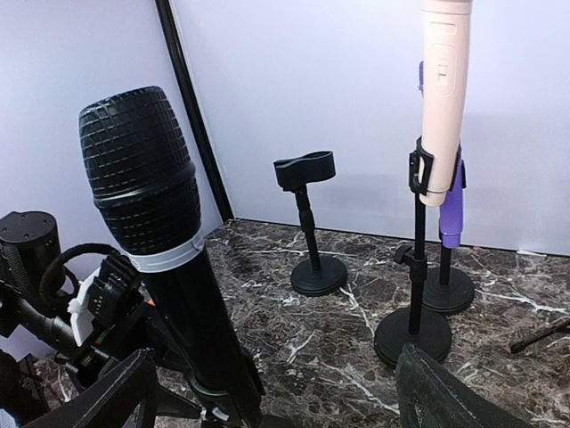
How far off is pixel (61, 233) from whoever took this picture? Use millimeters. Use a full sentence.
Relative to the camera, pixel (61, 233) sits at a depth of 592 mm.
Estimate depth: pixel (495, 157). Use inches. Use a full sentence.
From the lens, pixel (495, 157) is about 18 in away.
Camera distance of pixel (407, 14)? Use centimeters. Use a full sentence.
The distance from the camera to pixel (407, 14) is 42 cm.
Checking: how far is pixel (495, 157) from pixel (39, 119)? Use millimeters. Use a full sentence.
The actual distance between pixel (495, 157) and pixel (39, 119) is close to 943 mm.
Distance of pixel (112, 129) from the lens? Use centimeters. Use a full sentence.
The distance from the camera to pixel (112, 129) is 9 cm.
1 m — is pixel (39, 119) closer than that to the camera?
yes
